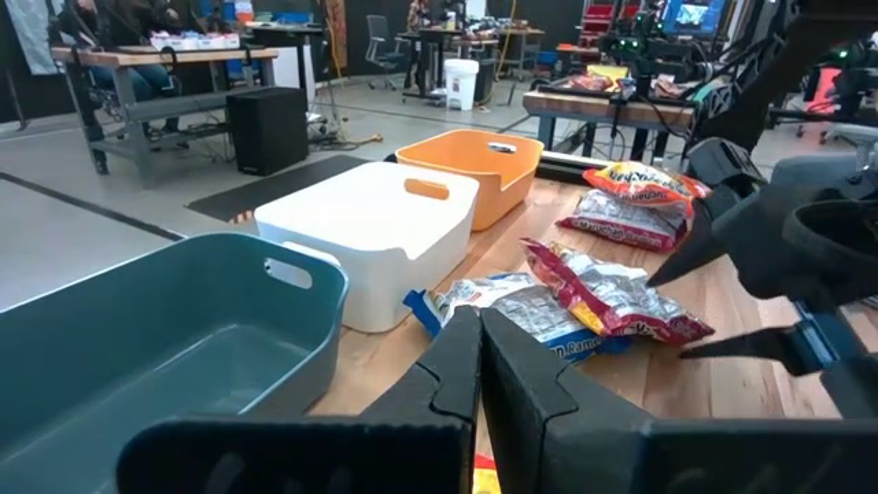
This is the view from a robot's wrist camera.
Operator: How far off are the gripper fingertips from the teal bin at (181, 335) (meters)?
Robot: Approximately 0.30 meters.
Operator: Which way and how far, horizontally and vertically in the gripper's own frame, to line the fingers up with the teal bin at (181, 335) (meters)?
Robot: Left by 0.20 meters; down by 0.12 meters.
